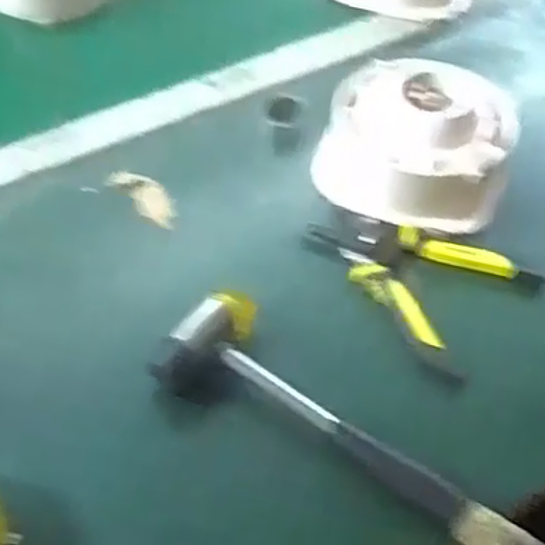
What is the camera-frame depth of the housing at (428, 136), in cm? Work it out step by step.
Edge pixels: (323, 131), (506, 183)
True size parallel to the image plane ≈ 14.3 cm
Size in the image = sqrt((506 - 323)^2 + (183 - 131)^2) = 190 px
Focal length ≈ 830 px
Distance from the camera = focal length * true size / size in the image = 830 * 14.3 / 190 = 62.5 cm
